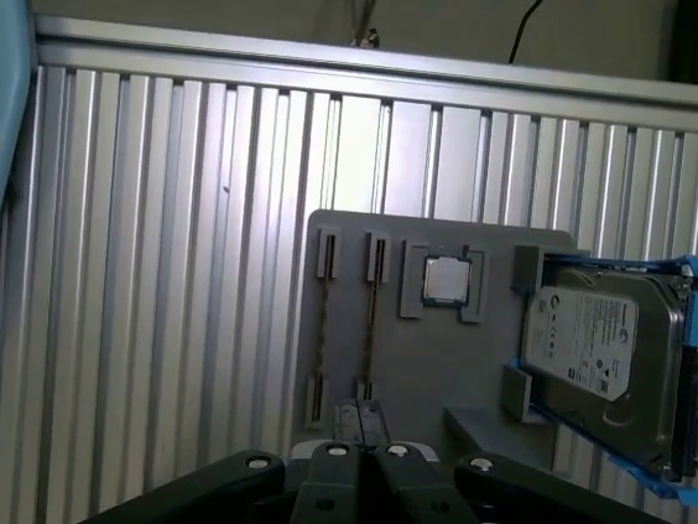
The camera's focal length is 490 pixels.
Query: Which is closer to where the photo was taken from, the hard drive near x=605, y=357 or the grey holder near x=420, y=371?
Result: hard drive
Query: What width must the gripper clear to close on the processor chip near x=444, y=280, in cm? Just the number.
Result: 3
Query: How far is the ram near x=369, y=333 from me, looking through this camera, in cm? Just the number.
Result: 37
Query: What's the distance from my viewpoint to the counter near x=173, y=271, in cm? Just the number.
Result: 37
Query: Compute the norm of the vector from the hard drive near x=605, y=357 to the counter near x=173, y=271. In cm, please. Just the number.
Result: 29
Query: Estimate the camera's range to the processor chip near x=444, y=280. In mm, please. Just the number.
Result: 361
